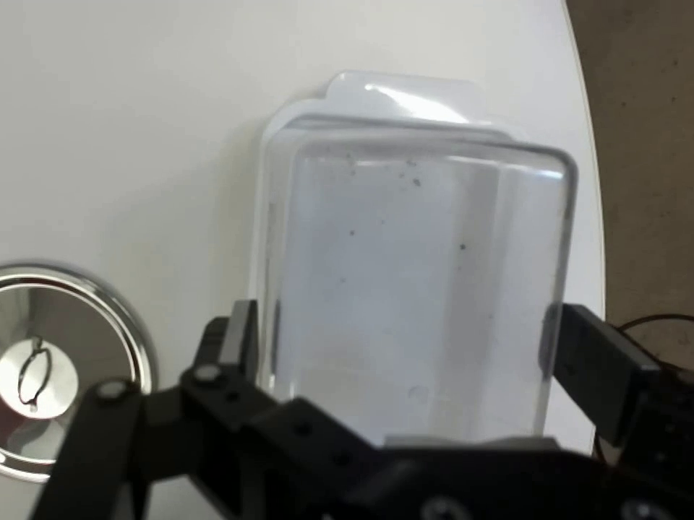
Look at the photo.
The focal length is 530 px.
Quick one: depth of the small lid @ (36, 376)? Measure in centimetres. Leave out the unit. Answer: 22.1
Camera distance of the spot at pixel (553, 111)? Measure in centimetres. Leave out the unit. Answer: 21.7
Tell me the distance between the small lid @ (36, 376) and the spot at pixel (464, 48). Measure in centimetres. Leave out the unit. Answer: 22.5
